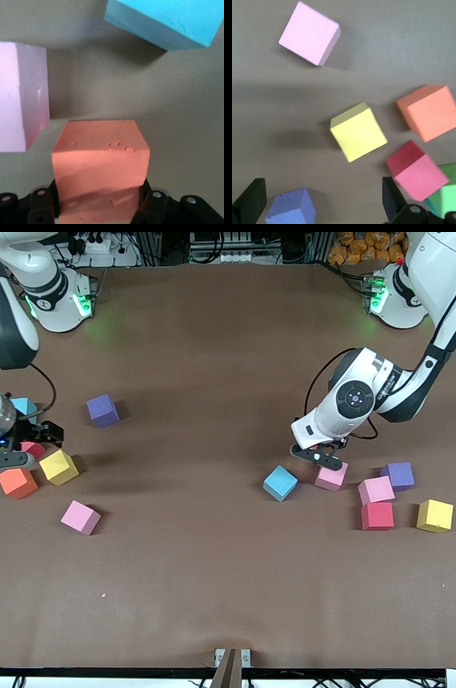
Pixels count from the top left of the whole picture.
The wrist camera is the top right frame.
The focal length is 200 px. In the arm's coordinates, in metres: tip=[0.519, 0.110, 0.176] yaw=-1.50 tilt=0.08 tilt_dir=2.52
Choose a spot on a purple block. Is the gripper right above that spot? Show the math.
Purple block: pixel (291, 211)
Going straight down, the gripper lands at: (333, 133)
Gap right in the picture: about -0.070 m
Gap up in the picture: about -0.131 m
Picture right, in the arm's axes = (cos(yaw), sin(yaw)) = (cos(-1.50), sin(-1.50)) = (0.071, -0.997)
Picture up, in the arm's axes = (-sin(yaw), cos(yaw)) = (0.997, 0.071)
Move = gap right * picture right + gap up * picture up = -0.070 * (0.071, -0.997) + (-0.131) * (0.997, 0.071) = (-0.136, 0.060) m
New position = tip + move = (0.519, 0.110) + (-0.136, 0.060) = (0.383, 0.170) m
Distance to move = sqrt((-0.136)^2 + 0.060^2) = 0.149 m
Lined up (within 0.02 m)? 0.149 >= 0.02, so no
